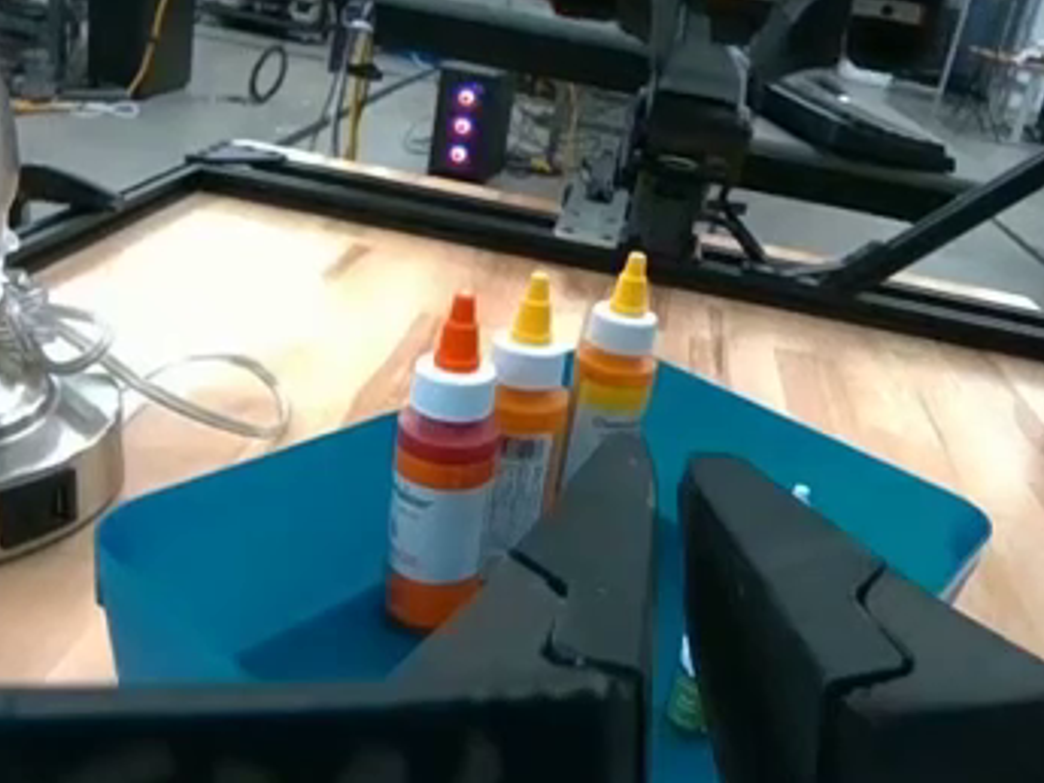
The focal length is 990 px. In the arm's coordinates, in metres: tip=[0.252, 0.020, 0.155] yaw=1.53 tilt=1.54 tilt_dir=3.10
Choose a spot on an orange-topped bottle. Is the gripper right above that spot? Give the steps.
Orange-topped bottle: at (447, 432)
Where the gripper would land: below the image
Offset right in the image ≈ -0.038 m
Offset up in the image ≈ 0.198 m
Image right, in the arm's axes = (cos(yaw), sin(yaw)) = (cos(1.53), sin(1.53)) = (0.041, 0.999)
Image up, in the arm's axes = (-sin(yaw), cos(yaw)) = (-0.999, 0.041)
Move = offset right × image right + offset up × image up = -0.038 × (0.041, 0.999) + 0.198 × (-0.999, 0.041) = (-0.199, -0.030) m
New position = tip + move = (0.252, 0.020) + (-0.199, -0.030) = (0.053, -0.010) m
Length of the move = √((-0.199)² + (-0.030)²) = 0.201 m
Lined up (within 0.02 m)? 0.201 ≥ 0.02, so no
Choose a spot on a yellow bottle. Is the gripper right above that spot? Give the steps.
Yellow bottle: at (617, 365)
Where the gripper would land: below the image
Offset right in the image ≈ 0.020 m
Offset up in the image ≈ 0.261 m
Image right, in the arm's axes = (cos(yaw), sin(yaw)) = (cos(1.53), sin(1.53)) = (0.041, 0.999)
Image up, in the arm's axes = (-sin(yaw), cos(yaw)) = (-0.999, 0.041)
Move = offset right × image right + offset up × image up = 0.020 × (0.041, 0.999) + 0.261 × (-0.999, 0.041) = (-0.260, 0.031) m
New position = tip + move = (0.252, 0.020) + (-0.260, 0.031) = (-0.008, 0.051) m
Length of the move = √((-0.260)² + 0.031²) = 0.262 m
Lined up (within 0.02 m)? 0.262 ≥ 0.02, so no
